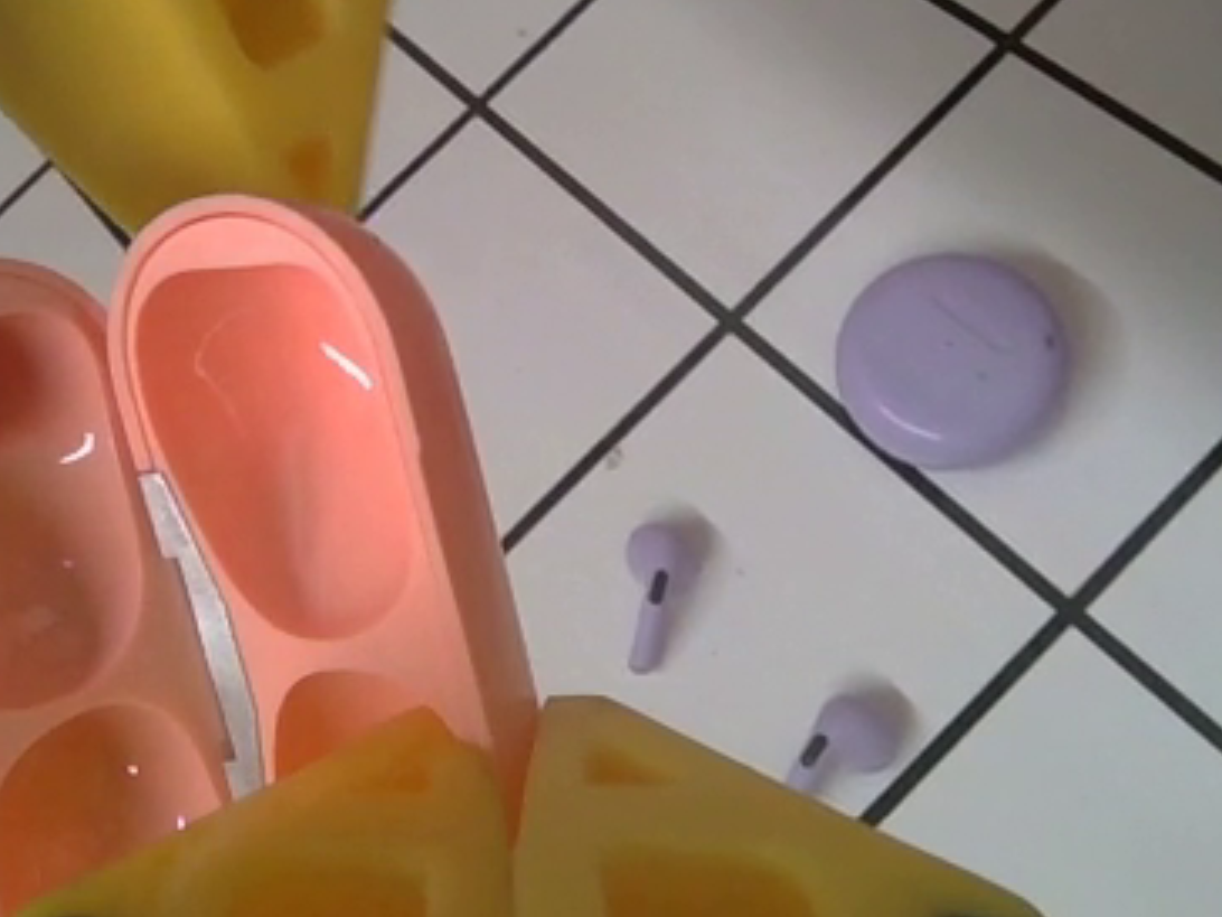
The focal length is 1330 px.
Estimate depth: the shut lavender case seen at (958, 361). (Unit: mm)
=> 286 mm.
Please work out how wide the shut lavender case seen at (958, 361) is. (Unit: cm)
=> 4.9 cm.
